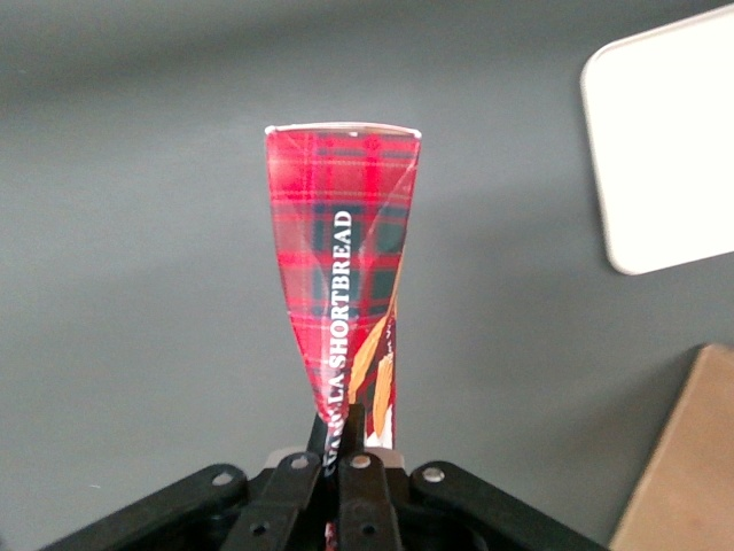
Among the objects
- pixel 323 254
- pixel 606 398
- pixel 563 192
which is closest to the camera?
pixel 323 254

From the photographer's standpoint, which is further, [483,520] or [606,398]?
[606,398]

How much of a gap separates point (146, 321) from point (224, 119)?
11.41 inches

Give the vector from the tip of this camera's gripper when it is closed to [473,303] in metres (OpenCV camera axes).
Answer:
(0.144, -0.024, 0.407)

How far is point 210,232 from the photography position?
56.5 centimetres

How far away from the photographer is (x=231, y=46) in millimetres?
506

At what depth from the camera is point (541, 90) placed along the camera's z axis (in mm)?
500

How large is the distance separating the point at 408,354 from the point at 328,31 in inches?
15.81

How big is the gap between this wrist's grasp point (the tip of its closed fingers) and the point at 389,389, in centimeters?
2.7

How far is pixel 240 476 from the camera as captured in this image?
0.11 meters

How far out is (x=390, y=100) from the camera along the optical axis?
1.680 feet

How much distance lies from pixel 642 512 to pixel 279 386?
52.7 cm

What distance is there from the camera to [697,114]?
0.49 meters

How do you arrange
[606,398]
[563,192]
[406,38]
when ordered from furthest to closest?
[606,398] > [563,192] > [406,38]

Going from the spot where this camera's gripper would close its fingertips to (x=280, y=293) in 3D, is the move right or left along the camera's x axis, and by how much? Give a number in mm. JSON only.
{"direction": "left", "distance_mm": 105}

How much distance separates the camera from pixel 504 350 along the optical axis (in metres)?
0.58

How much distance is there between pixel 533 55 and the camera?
1.610 feet

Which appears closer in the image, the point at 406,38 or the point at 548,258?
the point at 406,38

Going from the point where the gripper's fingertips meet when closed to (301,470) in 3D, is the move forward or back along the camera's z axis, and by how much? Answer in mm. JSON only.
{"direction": "back", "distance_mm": 50}

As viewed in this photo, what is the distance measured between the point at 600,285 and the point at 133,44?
62.9cm

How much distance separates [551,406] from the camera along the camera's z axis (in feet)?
1.98

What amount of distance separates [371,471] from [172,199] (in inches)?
20.91

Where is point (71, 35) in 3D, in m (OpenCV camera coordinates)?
(-0.346, -0.285, 0.513)

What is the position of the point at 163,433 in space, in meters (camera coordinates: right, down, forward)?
(-0.303, 0.222, 0.649)

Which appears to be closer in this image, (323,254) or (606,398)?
(323,254)

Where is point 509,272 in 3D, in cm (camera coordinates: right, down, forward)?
(17.5, -1.1, 55.7)

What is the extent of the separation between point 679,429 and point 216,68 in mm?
729
